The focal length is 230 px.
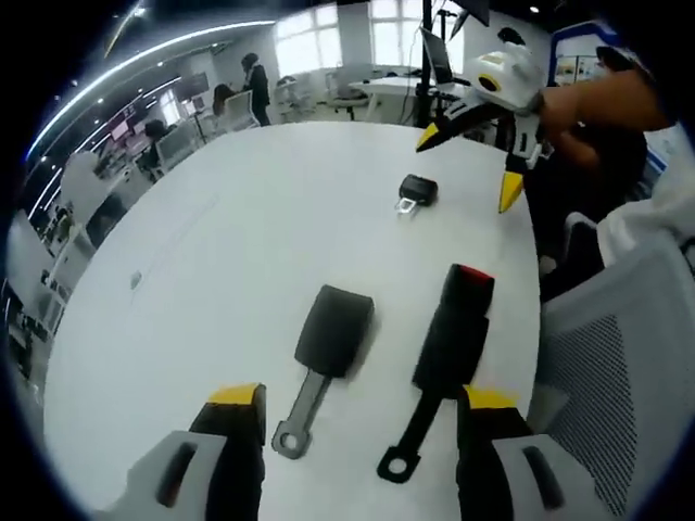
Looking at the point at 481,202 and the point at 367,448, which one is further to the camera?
the point at 481,202

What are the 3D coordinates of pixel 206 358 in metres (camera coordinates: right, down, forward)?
(-0.157, 0.086, 0.191)

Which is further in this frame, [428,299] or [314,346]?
[428,299]

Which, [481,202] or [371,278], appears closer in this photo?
[371,278]

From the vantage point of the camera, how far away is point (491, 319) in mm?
206

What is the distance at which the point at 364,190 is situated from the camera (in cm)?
34.1

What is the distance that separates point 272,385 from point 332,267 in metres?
0.140

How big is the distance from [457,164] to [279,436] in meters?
0.515

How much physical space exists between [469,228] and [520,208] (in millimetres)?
143

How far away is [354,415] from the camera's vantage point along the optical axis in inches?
6.43

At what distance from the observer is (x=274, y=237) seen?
28.9cm

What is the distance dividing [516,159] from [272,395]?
364mm

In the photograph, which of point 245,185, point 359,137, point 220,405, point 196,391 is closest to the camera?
point 220,405

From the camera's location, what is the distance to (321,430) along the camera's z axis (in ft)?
0.511

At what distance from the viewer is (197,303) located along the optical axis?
0.762ft

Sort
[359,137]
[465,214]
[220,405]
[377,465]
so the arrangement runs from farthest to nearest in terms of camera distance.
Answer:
[359,137] > [465,214] > [377,465] > [220,405]

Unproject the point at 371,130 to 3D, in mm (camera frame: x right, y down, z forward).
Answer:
(38, -386, 524)

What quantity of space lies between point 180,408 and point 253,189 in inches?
14.50

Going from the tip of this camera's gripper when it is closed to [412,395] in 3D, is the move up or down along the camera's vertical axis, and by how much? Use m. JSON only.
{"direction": "down", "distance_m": 0.041}

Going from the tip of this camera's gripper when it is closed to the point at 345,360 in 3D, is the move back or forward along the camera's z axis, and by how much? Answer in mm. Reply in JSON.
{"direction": "forward", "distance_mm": 59}

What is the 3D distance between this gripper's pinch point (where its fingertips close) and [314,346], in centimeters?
6.9

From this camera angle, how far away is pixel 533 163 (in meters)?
0.189

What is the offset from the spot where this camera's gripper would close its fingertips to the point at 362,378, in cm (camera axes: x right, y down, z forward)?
(0.0, 2.8, 6.7)

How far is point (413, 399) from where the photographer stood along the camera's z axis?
0.168 meters

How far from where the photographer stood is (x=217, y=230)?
1.022 ft

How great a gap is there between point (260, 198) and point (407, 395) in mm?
361

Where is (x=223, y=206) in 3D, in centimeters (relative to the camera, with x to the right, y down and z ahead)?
(-24.2, -12.5, 35.1)
